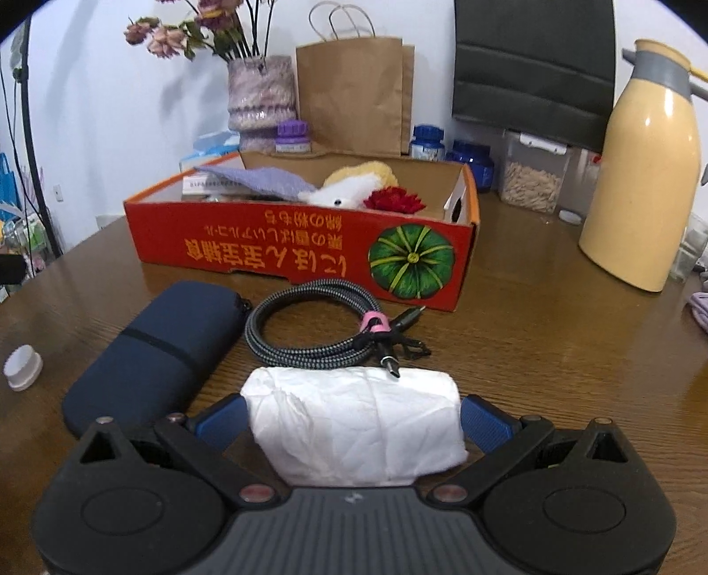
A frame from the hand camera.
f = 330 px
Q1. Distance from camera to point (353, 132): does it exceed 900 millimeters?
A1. Nope

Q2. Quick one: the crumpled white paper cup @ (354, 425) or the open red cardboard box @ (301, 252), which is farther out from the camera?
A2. The open red cardboard box

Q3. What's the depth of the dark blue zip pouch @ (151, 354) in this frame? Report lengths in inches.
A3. 6.3 inches

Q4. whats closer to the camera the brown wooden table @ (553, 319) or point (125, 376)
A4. Point (125, 376)

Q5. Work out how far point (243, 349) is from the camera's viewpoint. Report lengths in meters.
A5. 0.202 meters

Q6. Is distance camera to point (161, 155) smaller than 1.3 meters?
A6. Yep

